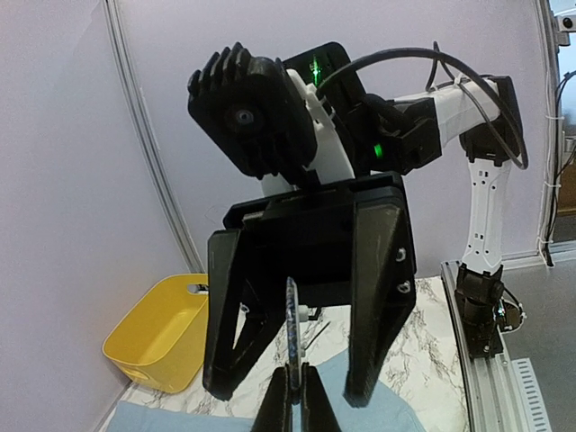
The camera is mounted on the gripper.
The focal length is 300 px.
i need the depth for the point at (85,260)
1: 0.57 metres
2: 1.24 metres
Answer: 1
How far does the camera sit from the point at (154,174)?
1: 1.33 metres
2: 0.80 metres
3: 2.21 metres
4: 0.49 metres
Answer: 2
In the actual world, the point at (124,297) is how far from the point at (260,380)?
1: 0.25 metres
2: 0.39 metres
Answer: 2
Distance of the point at (409,88) from the lens?
1: 0.56 metres
2: 0.39 metres
3: 0.80 metres
Answer: 1
Where along the depth axis is the point at (158,20), counting from the camera?
1: 0.62 metres
2: 0.33 metres
Answer: 1
I'd like the distance from the camera to the point at (260,380).
1: 2.29 metres
2: 1.12 metres
3: 0.54 metres
4: 4.72 metres
Answer: 3
What distance separates the point at (124,297) from the camera?
1: 0.66 metres
2: 1.26 metres
Answer: 1
